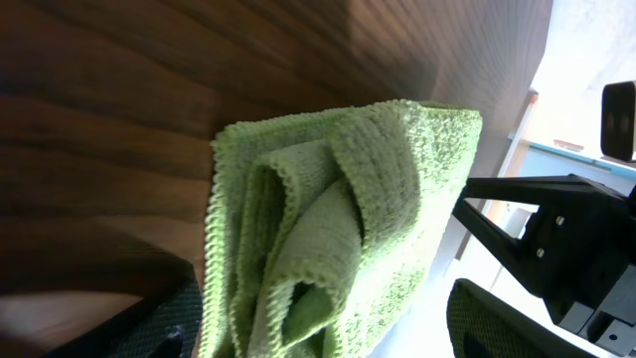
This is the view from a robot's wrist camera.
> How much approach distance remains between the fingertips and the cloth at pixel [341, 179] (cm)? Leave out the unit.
1.6
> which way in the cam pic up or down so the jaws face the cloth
up
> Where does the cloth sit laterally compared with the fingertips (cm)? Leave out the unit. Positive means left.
-0.7
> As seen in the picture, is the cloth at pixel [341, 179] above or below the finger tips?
above
